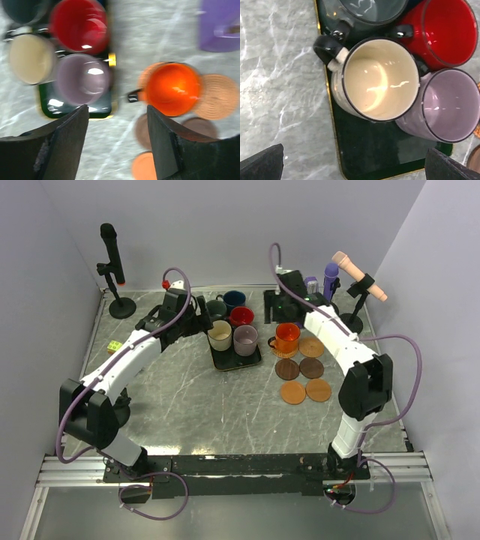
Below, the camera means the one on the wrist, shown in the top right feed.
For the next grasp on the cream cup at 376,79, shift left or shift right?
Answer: right
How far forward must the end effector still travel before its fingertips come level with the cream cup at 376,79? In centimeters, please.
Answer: 18.1
